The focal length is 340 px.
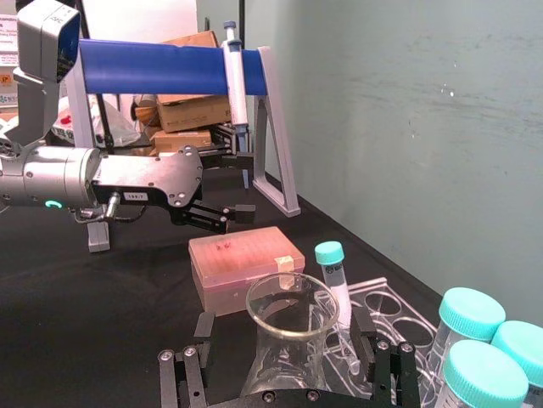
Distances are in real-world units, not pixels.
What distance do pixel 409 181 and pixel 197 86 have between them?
2.027 feet

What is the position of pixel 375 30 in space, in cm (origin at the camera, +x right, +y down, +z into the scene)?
(28.3, -47.0, 89.3)

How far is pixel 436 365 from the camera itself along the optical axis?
0.220 m

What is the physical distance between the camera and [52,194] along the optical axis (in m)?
0.289

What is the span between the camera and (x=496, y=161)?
66.2 centimetres

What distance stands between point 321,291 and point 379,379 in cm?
5.7

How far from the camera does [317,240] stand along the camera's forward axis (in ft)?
1.691

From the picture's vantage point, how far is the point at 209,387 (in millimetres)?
281

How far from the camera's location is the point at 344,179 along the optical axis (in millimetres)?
1118

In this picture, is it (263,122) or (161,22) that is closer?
(263,122)

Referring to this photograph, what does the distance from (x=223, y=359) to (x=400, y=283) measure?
0.244 metres

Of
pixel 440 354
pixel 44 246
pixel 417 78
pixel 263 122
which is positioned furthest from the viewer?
pixel 417 78

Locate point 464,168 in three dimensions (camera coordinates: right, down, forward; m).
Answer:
(0.426, -0.079, 0.727)

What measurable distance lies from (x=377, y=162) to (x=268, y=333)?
89.3 cm

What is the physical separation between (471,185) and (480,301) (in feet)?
1.980

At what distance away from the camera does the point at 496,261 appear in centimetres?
69.6

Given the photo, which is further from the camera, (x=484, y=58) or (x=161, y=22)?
(x=161, y=22)

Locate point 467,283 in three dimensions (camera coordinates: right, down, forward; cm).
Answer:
(45.7, 18.1, 76.6)

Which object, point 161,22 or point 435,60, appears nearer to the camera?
point 435,60

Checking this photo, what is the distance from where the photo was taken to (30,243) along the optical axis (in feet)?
1.551

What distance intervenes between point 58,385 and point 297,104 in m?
1.201

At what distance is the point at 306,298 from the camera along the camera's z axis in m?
0.176

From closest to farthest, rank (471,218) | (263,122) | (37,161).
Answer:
(37,161)
(263,122)
(471,218)
